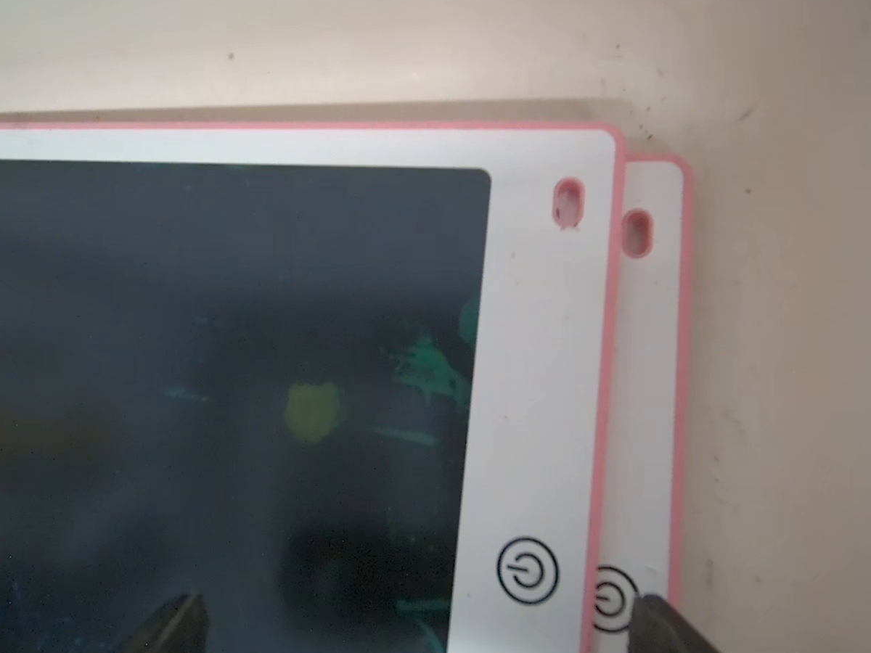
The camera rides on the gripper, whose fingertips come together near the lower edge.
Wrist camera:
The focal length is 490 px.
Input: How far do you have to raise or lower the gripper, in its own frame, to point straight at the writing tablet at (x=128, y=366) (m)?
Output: 0.028 up
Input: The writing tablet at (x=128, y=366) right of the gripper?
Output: Nope.
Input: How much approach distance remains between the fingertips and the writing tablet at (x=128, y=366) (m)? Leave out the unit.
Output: 0.045
